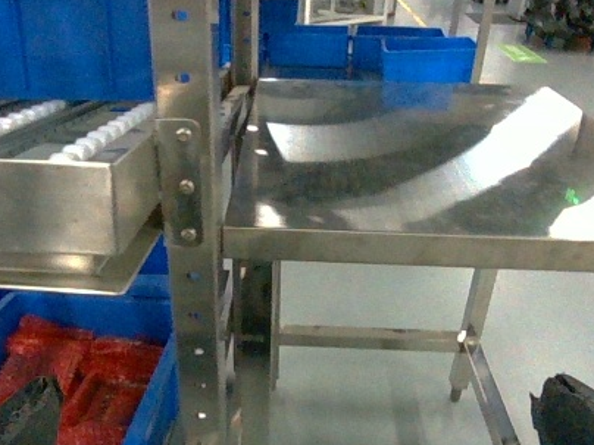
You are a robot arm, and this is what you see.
Which one is deeper in the image, the point at [344, 223] or the steel side table at pixel [450, 181]?

The steel side table at pixel [450, 181] is the farther one.

Now determine: the point at [218, 209] or the point at [435, 379], which is farther from the camera?

The more distant is the point at [435, 379].

If I'm looking through this camera, how far away is the point at [113, 439], in millimeters?

I'd estimate 793 mm.

Which has the lower depth value, the point at [260, 162] or the point at [127, 359]?

The point at [260, 162] is nearer the lens.

does the camera sit more than 400 mm from the point at [260, 185]
Write 1 for yes and 0 for no.

1

How far are the steel side table at pixel [450, 181] and the point at [218, 209] from each other, in millimeters?

The distance is about 304 mm.

